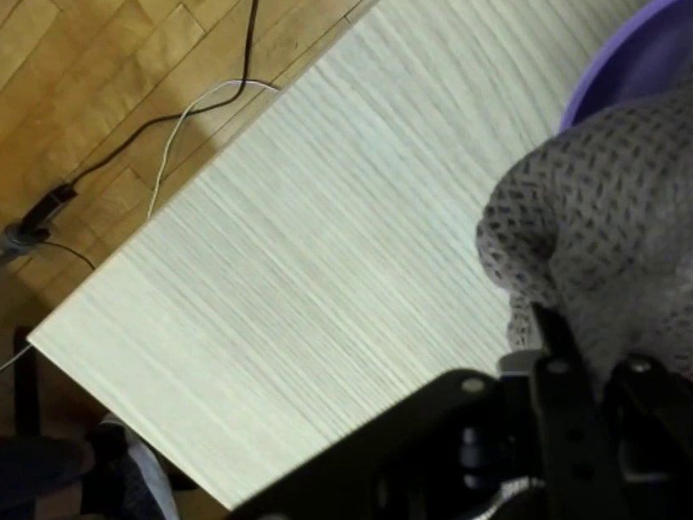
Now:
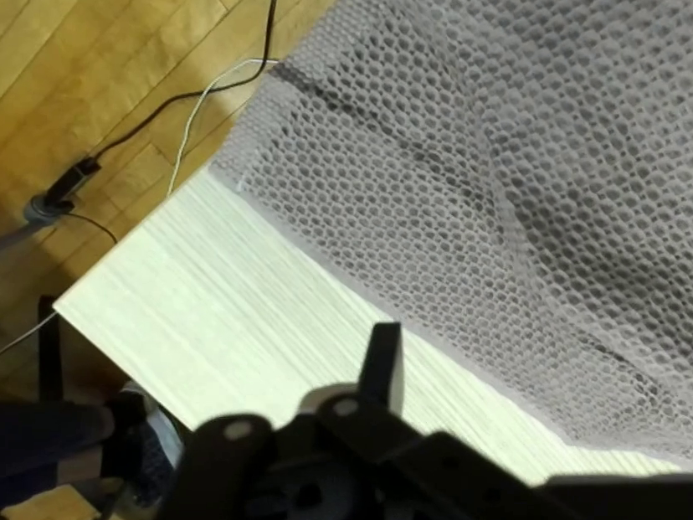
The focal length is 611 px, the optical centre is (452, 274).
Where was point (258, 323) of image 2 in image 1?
[245, 350]
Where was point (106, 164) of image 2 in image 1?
[83, 190]
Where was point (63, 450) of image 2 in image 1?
[41, 487]
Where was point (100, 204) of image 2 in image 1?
[77, 232]
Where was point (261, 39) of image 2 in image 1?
[240, 60]
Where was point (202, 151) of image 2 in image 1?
[182, 175]
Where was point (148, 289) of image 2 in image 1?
[128, 317]
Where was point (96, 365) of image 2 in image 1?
[75, 397]
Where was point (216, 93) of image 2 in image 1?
[195, 115]
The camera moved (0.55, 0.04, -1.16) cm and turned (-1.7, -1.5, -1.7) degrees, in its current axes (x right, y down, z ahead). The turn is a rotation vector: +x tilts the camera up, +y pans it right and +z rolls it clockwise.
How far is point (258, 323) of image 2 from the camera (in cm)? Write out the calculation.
In image 1: (245, 350)
Lens distortion: small
With the camera's turn undone = (245, 350) rotated by (1.7, 1.5, 1.7) degrees = (261, 325)
Shift in x = 261 - 258 = 3 px, too small to triangulate
Estimated depth ≈ 31.9 cm
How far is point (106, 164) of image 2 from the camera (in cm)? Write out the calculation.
In image 1: (83, 190)
Lens distortion: small
With the camera's turn undone = (83, 190) rotated by (1.7, 1.5, 1.7) degrees = (106, 162)
Shift in y = 162 - 164 = -2 px, too small to triangulate
Estimated depth ≈ 120.0 cm
